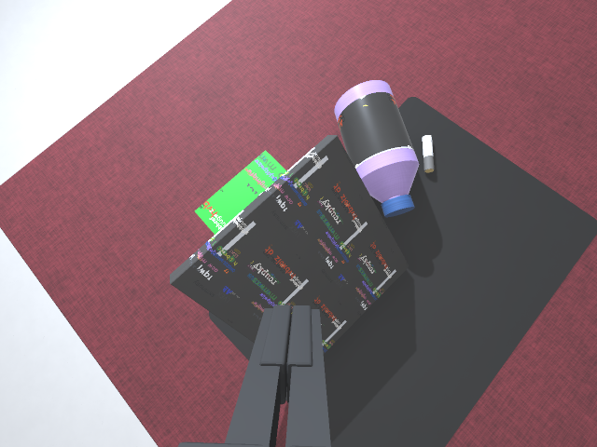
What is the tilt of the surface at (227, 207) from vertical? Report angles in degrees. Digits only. 90
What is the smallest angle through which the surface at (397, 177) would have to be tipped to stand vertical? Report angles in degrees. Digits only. 54
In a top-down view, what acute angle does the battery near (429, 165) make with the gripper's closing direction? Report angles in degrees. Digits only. 88
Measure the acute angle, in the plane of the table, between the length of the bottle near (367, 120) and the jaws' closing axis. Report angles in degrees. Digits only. 76
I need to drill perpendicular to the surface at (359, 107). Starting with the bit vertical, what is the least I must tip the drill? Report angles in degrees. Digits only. 29
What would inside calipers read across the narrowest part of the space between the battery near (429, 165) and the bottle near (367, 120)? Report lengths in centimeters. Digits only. 3
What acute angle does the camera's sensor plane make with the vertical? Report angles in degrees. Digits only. 77
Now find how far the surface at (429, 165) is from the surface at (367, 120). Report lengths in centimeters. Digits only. 10
